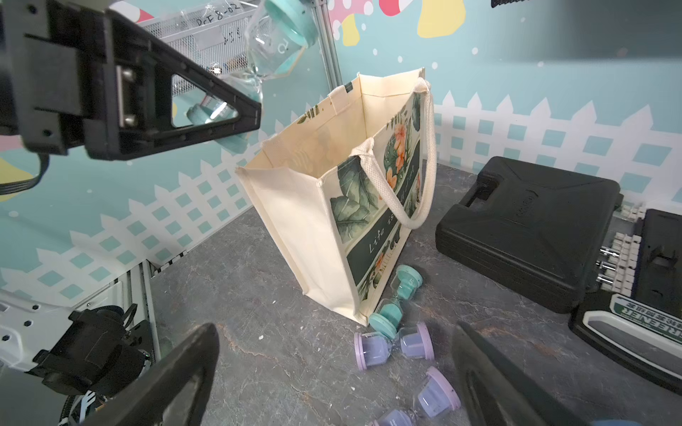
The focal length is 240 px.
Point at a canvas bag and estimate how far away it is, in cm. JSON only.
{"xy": [332, 176], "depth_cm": 23.7}
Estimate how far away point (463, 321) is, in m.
0.349
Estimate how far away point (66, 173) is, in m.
0.491
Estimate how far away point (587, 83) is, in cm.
38.4
